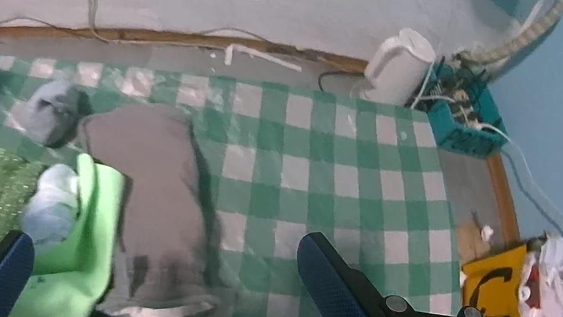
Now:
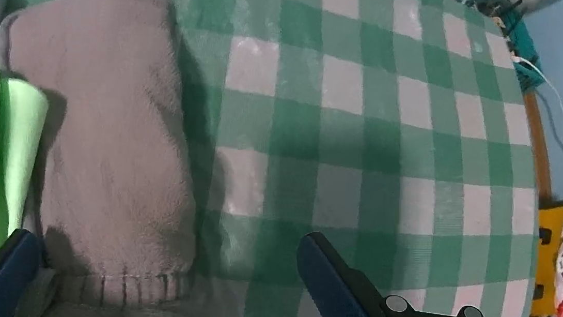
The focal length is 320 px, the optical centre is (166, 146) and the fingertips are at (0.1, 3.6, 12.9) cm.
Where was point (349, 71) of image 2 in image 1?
[300, 163]
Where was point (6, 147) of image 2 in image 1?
[97, 206]
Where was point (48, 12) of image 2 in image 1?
[114, 121]
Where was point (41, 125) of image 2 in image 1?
[121, 195]
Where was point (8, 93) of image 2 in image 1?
[98, 173]
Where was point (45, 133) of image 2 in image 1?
[123, 199]
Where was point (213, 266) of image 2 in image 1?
[214, 279]
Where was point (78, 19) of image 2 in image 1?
[137, 130]
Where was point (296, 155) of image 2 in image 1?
[264, 216]
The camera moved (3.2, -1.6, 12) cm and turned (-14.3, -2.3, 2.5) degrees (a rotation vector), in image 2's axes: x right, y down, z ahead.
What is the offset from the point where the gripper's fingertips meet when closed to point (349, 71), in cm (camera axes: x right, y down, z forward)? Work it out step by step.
In image 1: (300, 163)
Lens distortion: too large to triangulate
Depth by eye ≈ 17.6 cm
Right of the camera ≈ 11.7 cm
Down from the camera ≈ -4.8 cm
From the fingertips = (right, down, depth) − fingertips = (11.7, -4.8, 17.6) − (0.1, 3.6, 12.9) = (11.6, -8.4, 4.7) cm
Between the fingers? no
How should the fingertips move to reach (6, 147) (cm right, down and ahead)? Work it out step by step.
In image 1: (97, 206)
Lens distortion: too large to triangulate
Depth by eye ≈ 13.5 cm
Right of the camera ≈ -7.4 cm
Down from the camera ≈ 0.1 cm
From the fingertips = (right, down, depth) − fingertips = (-7.4, 0.1, 13.5) − (0.1, 3.6, 12.9) = (-7.5, -3.5, 0.6) cm
Between the fingers? no
